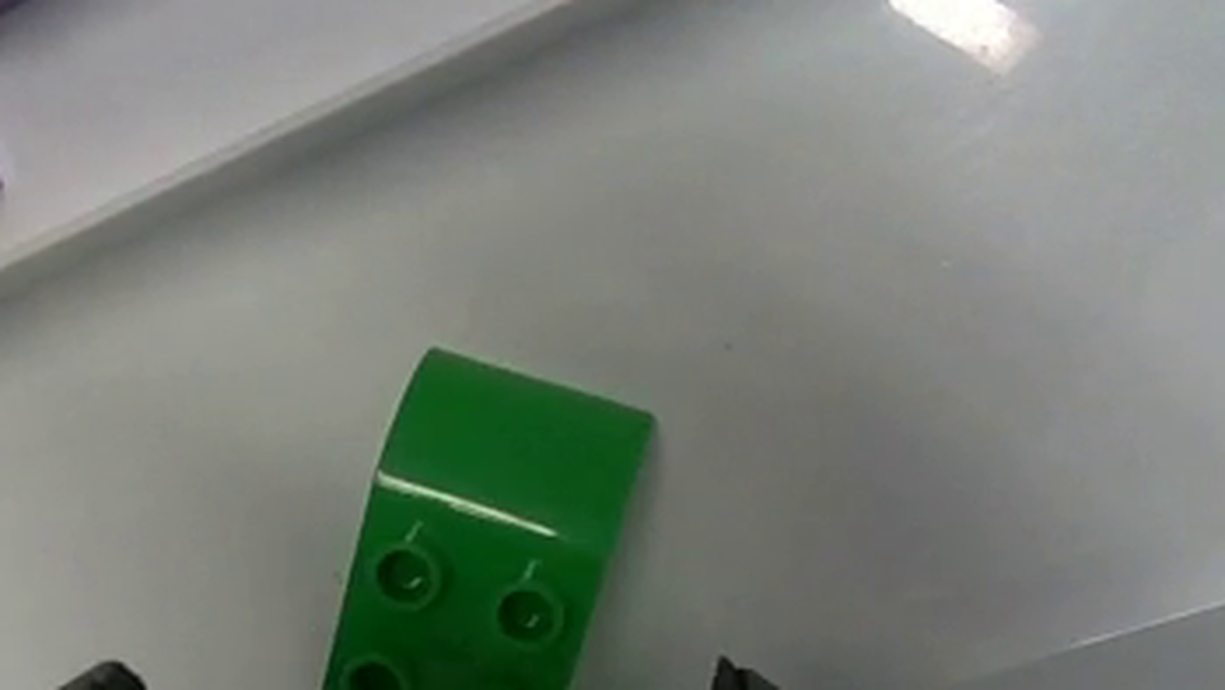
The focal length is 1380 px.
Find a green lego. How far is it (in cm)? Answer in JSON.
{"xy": [509, 471], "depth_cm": 17.6}
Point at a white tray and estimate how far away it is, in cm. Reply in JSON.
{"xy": [1069, 232], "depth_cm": 16.9}
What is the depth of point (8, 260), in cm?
18.7
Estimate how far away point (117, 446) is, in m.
0.20
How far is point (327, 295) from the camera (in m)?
0.19
